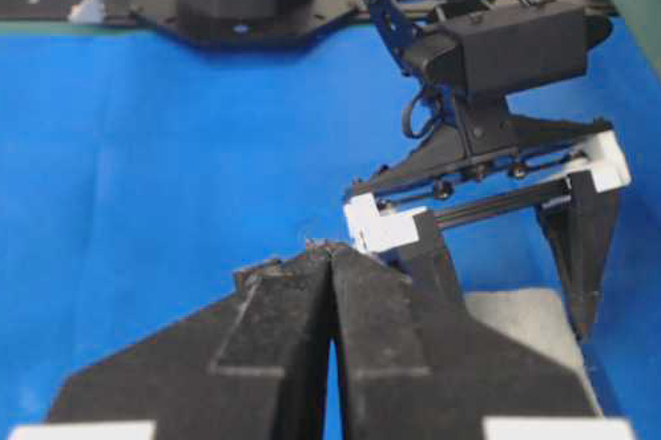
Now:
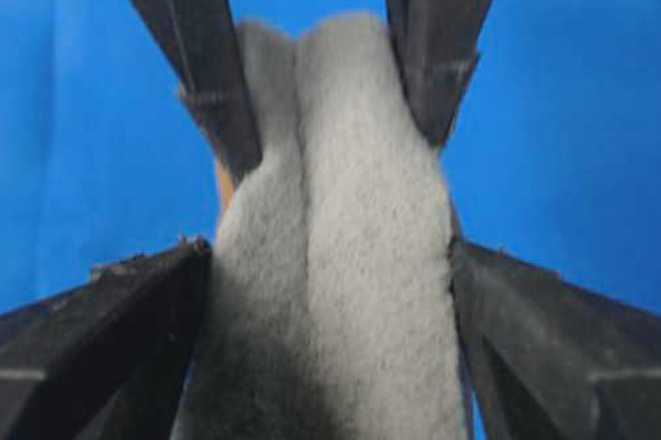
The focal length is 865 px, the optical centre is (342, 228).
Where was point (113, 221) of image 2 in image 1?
[123, 287]
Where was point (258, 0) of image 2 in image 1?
[234, 170]
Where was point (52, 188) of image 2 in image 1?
[81, 267]
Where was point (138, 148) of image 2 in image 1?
[144, 247]
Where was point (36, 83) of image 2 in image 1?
[75, 208]
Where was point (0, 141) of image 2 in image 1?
[46, 239]
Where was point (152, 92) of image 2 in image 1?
[156, 217]
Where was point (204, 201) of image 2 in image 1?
[188, 278]
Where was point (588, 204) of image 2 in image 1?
hidden
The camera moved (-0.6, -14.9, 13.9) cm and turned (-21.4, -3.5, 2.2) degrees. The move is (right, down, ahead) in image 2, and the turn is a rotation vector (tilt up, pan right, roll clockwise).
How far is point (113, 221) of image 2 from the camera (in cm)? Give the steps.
Same point in image 1: (123, 287)
Lens distortion: small
With the camera's turn undone = (123, 287) rotated by (21.4, 3.5, -2.2) degrees = (167, -35)
Parallax in y = -35 − 221 = -256 px
Pixels from centre = -35 − 228 = -263 px
Depth = (focal length × move down − pixels from centre × move ahead) / parallax = (865 × (-14.9) − (-263) × 13.9) / (-256) = (-12888.5 − (-3655.7)) / (-256) = -9232.8 / (-256) = 36.1 cm
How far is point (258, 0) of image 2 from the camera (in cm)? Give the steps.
Same point in image 1: (234, 170)
Lens distortion: small
With the camera's turn undone = (234, 170) rotated by (21.4, 3.5, -2.2) degrees = (271, -174)
Parallax in y = -174 − 0 = -174 px
Pixels from centre = -174 − 228 = -402 px
Depth = (focal length × move down − pixels from centre × move ahead) / parallax = (865 × (-14.9) − (-402) × 13.9) / (-174) = (-12888.5 − (-5587.8)) / (-174) = -7300.7 / (-174) = 42.0 cm
